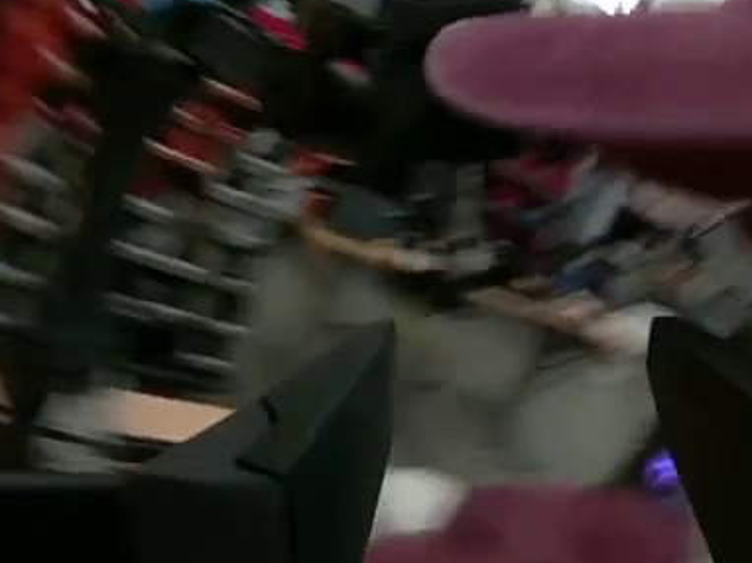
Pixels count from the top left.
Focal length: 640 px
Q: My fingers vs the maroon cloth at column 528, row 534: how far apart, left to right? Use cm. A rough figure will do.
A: 3 right
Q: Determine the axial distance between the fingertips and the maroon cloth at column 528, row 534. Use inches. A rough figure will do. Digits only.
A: 7
